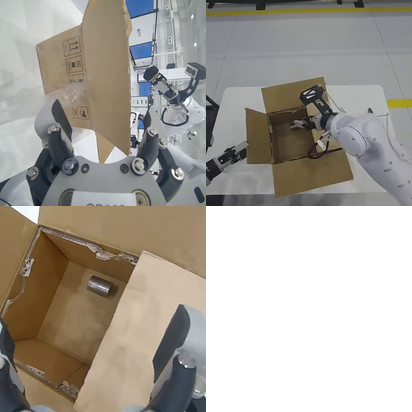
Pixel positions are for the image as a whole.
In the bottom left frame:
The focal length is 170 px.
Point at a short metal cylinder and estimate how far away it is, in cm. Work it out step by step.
Pixel: (102, 287)
Opposite edges: (88, 281), (116, 293)
Span in the image = √((116 - 88)² + (293 - 281)²) = 30 px
Physical span ≈ 7.3 cm
Depth = focal length × physical span / span in the image = 170 × 7.3 / 30 = 41.4 cm
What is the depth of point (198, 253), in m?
0.203
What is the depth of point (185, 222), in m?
0.201
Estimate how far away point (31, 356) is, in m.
0.331
